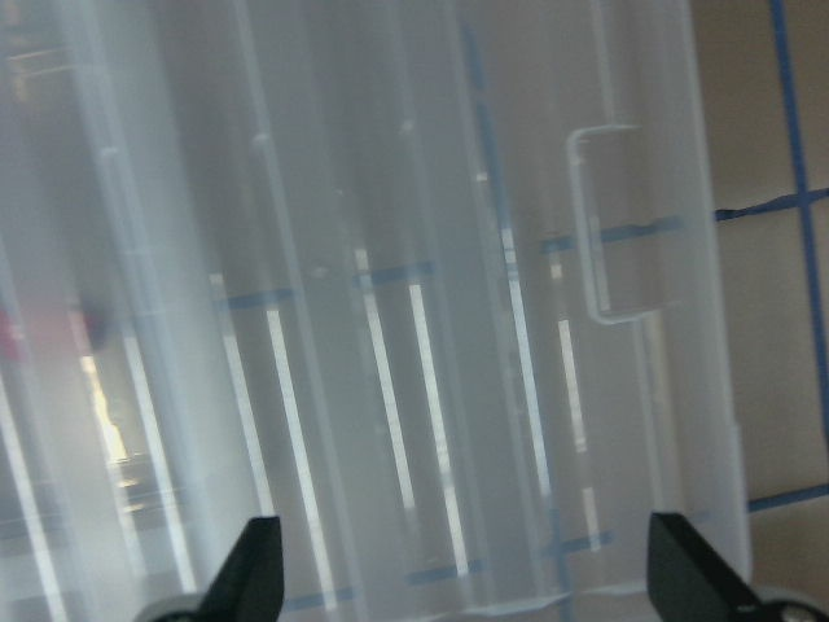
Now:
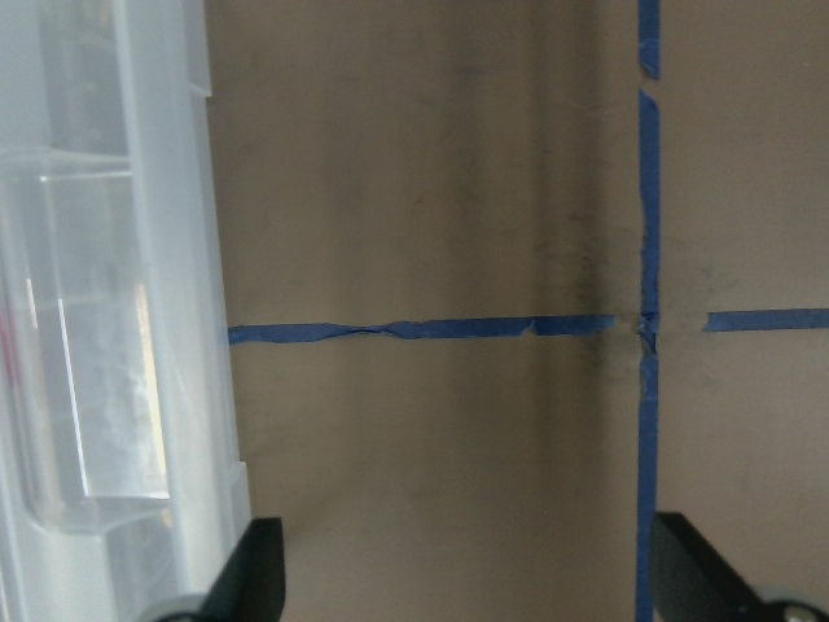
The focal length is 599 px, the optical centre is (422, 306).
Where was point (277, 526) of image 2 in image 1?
on the gripper
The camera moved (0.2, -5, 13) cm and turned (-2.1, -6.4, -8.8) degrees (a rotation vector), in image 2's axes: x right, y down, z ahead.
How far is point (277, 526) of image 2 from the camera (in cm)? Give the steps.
In image 1: it moves with the camera, so can't triangulate
Estimated depth ≈ 14.3 cm
